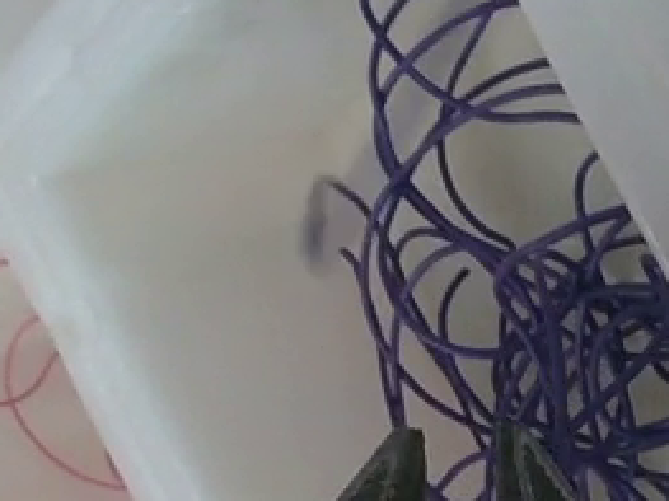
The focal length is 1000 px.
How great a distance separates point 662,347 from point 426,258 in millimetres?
58

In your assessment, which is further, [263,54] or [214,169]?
[214,169]

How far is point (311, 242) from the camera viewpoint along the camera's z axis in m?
0.21

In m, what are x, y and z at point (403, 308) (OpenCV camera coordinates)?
(0.015, 0.013, 0.214)

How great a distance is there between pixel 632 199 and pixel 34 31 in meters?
0.12

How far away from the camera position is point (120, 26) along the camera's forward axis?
0.17 metres

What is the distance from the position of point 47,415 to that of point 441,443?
13.1cm

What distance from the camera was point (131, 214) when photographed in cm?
18.6

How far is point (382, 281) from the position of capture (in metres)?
0.21

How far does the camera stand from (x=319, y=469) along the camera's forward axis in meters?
0.19

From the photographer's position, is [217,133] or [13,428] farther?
[13,428]

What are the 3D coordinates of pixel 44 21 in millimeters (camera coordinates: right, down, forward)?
(-49, -39, 183)

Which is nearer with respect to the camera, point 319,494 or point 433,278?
point 319,494

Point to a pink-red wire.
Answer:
[13,403]

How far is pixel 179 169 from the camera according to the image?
0.633 ft

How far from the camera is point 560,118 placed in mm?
193

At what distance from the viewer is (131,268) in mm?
185

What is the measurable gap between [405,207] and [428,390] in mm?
41
